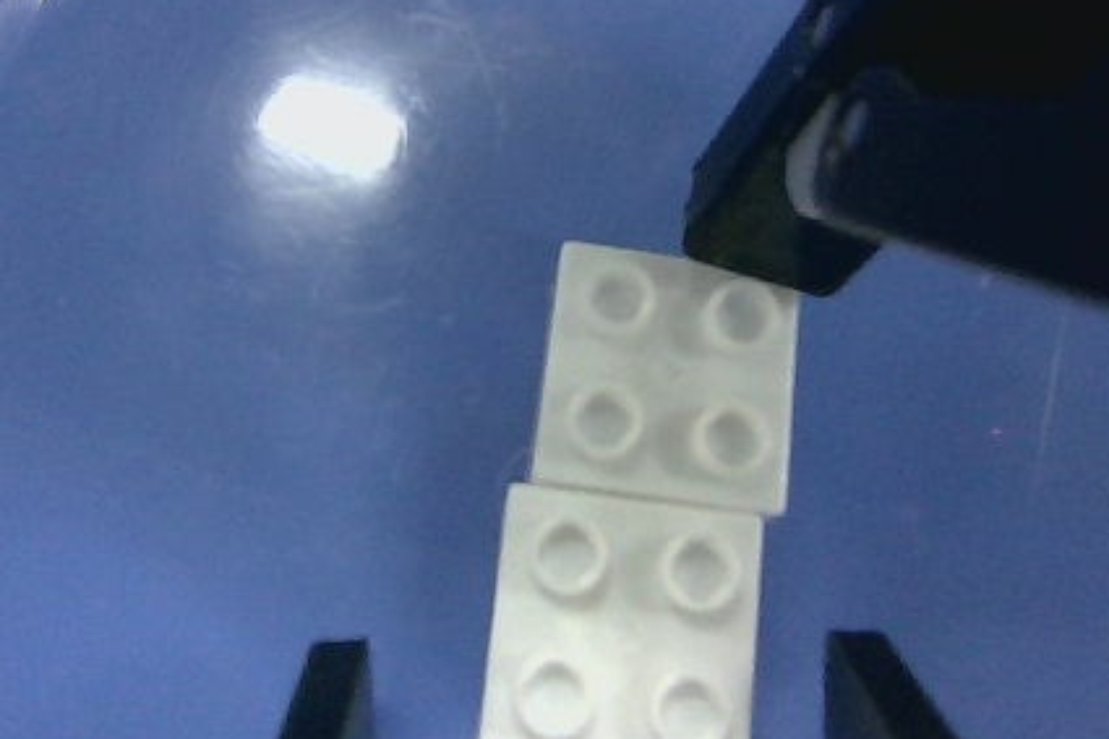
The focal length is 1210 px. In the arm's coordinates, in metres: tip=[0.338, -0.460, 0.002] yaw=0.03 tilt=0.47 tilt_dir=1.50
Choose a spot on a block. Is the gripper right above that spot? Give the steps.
Block: at (624, 599)
Spot straight below the gripper: (595, 698)
Offset right in the picture ≈ 0.002 m
Offset up in the picture ≈ 0.011 m
Picture right, in the arm's axes = (cos(yaw), sin(yaw)) = (cos(0.03), sin(0.03)) = (1.000, 0.030)
Picture up, in the arm's axes = (-sin(yaw), cos(yaw)) = (-0.030, 1.000)
Move = offset right · picture right + offset up · picture up = 0.002 · (1.000, 0.030) + 0.011 · (-0.030, 1.000) = (0.002, 0.011) m
Target = tip + move = (0.338, -0.460) + (0.002, 0.011) = (0.340, -0.449) m
Length of the move = √(0.002² + 0.011²) = 0.011 m
Lined up (within 0.02 m)? 0.011 < 0.02, so yes
